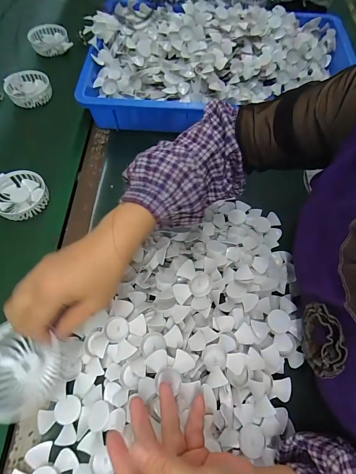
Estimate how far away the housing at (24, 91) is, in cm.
61.1
